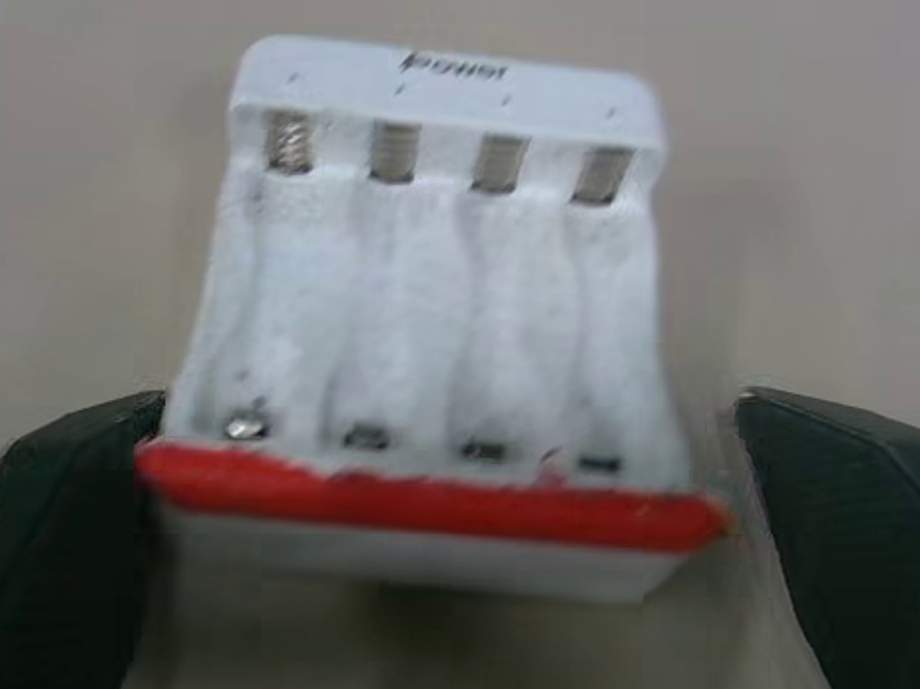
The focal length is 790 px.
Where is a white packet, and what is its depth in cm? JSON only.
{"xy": [439, 295], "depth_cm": 9.5}
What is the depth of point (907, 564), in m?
0.07
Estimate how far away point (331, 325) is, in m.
0.09
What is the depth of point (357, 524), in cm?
7.7
